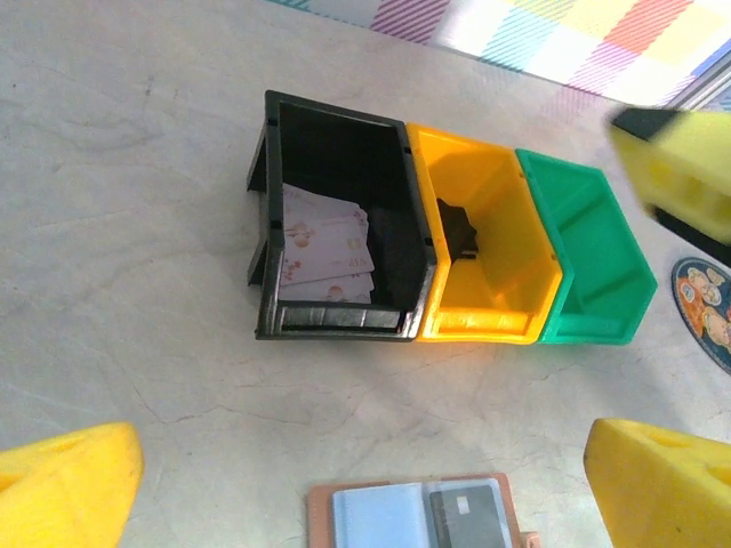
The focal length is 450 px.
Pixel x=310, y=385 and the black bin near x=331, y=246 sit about one hundred eighteen millimetres from each other.
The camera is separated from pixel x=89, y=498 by seventy-seven millimetres.
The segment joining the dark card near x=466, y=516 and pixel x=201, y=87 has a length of four hundred twenty-six millimetres.
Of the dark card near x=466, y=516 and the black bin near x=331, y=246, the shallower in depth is the dark card.
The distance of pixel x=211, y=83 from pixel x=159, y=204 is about one hundred fifty-four millimetres.
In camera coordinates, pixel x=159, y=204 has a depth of three hundred forty-five millimetres.
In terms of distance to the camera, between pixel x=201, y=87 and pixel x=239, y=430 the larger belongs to pixel x=201, y=87.
